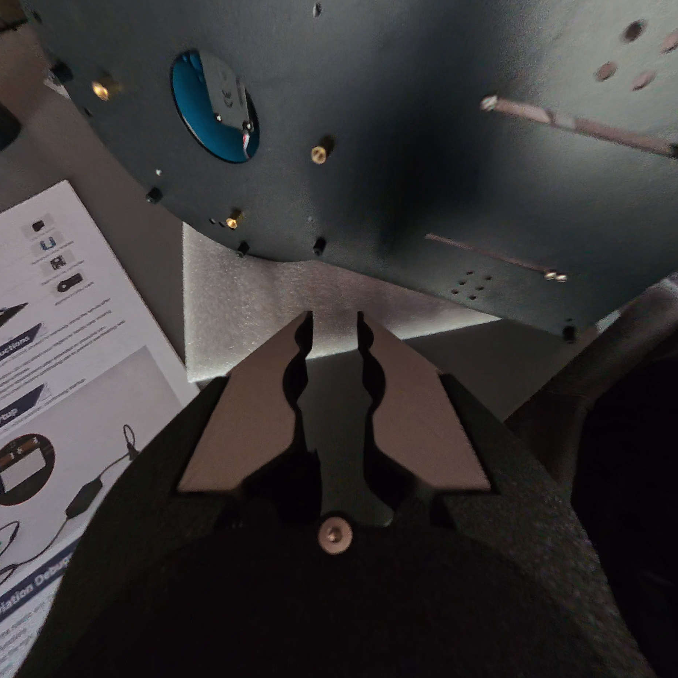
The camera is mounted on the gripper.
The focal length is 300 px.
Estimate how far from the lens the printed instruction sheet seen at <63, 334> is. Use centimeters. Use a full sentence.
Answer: The printed instruction sheet seen at <63, 334> appears at a camera distance of 19 centimeters.
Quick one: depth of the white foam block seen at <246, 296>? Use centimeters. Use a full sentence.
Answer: Relative to the camera, the white foam block seen at <246, 296> sits at a depth of 19 centimeters.
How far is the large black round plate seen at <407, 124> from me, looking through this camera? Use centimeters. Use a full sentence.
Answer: From where the picture was taken, the large black round plate seen at <407, 124> is about 11 centimeters away.
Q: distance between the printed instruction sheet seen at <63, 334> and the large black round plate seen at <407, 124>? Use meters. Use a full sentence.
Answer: The estimated distance from the large black round plate seen at <407, 124> to the printed instruction sheet seen at <63, 334> is 0.23 meters.
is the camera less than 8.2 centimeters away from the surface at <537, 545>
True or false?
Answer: True.
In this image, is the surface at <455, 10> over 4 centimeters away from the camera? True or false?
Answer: True.
